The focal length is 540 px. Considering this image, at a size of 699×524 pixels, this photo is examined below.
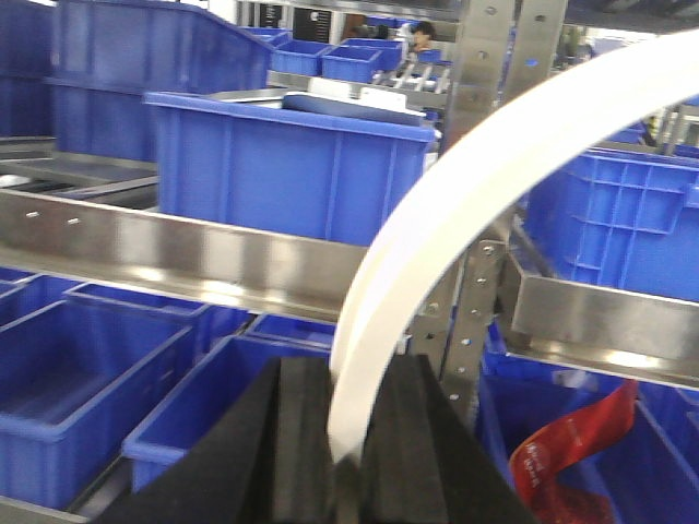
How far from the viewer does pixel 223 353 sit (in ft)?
3.738

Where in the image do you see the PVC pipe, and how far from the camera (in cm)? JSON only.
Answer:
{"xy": [437, 197], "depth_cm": 8.7}

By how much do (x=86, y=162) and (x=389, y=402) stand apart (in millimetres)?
1103

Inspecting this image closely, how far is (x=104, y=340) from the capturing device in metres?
1.250

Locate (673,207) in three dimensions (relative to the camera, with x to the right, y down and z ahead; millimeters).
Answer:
(392, -35, 630)

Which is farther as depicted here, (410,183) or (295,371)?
(410,183)

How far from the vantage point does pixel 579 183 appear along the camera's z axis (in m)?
0.689

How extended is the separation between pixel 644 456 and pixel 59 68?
134.9cm

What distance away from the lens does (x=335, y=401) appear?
0.093 metres

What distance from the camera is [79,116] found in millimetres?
1064

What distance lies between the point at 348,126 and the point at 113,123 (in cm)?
64.4

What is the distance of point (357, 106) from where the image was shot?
2.403 feet

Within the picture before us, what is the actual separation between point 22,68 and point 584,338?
1.159m

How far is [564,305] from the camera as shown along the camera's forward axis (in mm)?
634

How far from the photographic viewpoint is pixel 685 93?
8.0cm

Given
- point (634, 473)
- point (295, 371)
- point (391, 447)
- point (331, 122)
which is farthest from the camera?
point (634, 473)

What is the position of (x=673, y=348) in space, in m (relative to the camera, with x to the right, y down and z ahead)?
(0.380, 0.125, 0.609)

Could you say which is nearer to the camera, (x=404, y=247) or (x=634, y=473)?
(x=404, y=247)
